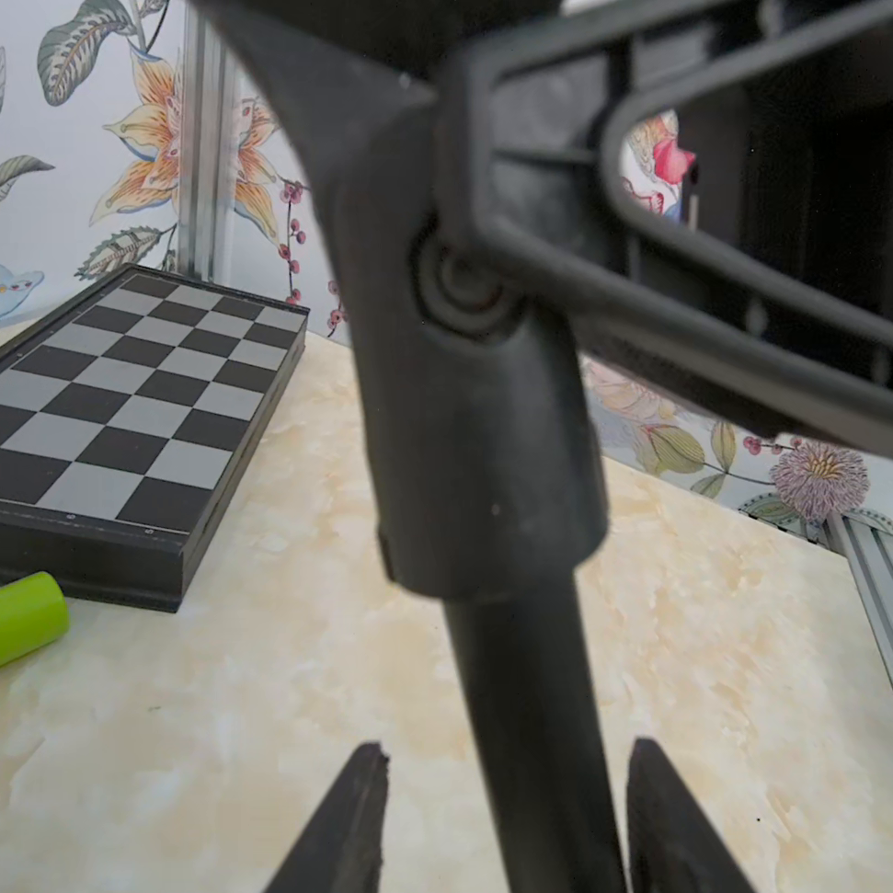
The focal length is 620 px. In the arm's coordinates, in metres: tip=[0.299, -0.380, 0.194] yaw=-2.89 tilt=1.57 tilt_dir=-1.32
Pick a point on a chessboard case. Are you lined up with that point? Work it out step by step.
Chessboard case: at (109, 416)
Going straight down, the gripper lands: below the image
Gap right in the image ≈ -0.207 m
Gap up in the image ≈ 0.270 m
Image right, in the arm's axes = (cos(yaw), sin(yaw)) = (cos(-2.89), sin(-2.89)) = (-0.969, -0.249)
Image up, in the arm's axes = (-sin(yaw), cos(yaw)) = (0.249, -0.969)
Move = gap right · image right + gap up · image up = -0.207 · (-0.969, -0.249) + 0.270 · (0.249, -0.969) = (0.268, -0.210) m
Target = tip + move = (0.299, -0.380) + (0.268, -0.210) = (0.567, -0.590) m
Length of the move = √(0.268² + (-0.210)²) = 0.340 m
Lined up (within 0.02 m)? 0.340 ≥ 0.02, so no
